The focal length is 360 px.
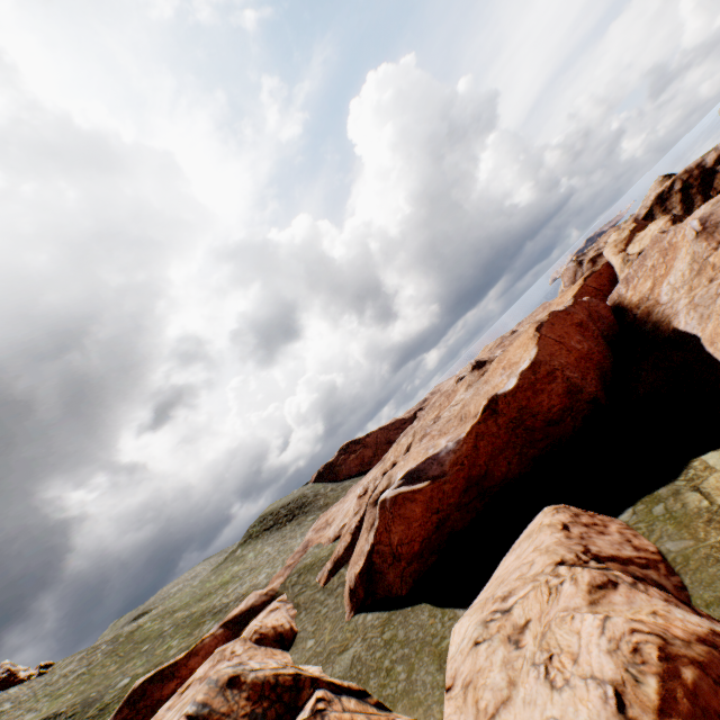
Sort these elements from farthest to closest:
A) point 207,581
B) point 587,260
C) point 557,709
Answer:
point 587,260 > point 207,581 > point 557,709

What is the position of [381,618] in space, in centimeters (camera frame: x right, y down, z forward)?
(135, 1585, 2209)

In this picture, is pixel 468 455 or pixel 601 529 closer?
pixel 601 529

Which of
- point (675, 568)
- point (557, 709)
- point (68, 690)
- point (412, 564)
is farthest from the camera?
point (68, 690)

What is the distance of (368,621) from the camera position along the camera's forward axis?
22.6 metres

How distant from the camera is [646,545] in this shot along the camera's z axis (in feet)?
51.0

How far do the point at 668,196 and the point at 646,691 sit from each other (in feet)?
237

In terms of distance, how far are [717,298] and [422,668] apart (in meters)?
31.3

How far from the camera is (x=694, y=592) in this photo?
1274 centimetres

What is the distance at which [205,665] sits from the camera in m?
23.5

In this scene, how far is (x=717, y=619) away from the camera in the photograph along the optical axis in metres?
10.4

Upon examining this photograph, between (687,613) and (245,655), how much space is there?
24622 millimetres

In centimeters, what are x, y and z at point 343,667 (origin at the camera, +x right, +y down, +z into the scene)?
(-91, 1712, 2003)

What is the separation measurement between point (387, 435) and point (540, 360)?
49.0 metres

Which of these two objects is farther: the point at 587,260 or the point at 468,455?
the point at 587,260

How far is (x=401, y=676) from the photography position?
17.1 metres

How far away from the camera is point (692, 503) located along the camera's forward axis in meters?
16.4

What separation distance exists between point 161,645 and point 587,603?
145ft

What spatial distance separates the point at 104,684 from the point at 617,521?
4725 cm

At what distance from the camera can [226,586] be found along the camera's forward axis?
44.8m

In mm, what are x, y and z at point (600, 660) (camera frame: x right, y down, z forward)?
(5786, 7249, 8672)

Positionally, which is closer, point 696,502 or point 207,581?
point 696,502

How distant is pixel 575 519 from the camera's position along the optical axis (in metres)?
17.7
